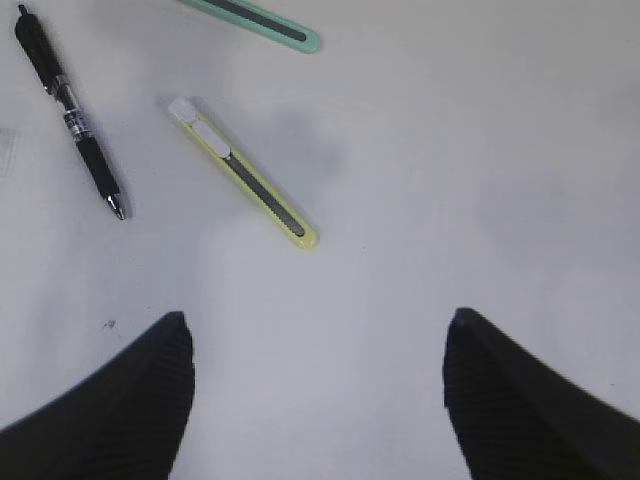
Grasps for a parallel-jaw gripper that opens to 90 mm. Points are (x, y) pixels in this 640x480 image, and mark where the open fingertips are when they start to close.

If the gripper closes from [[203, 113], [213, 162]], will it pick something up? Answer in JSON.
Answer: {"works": false, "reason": "too_narrow"}

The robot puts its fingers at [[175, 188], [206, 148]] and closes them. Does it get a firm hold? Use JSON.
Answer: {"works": false, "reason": "finger_hits_object"}

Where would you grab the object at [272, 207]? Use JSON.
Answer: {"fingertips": [[224, 195], [265, 157]]}

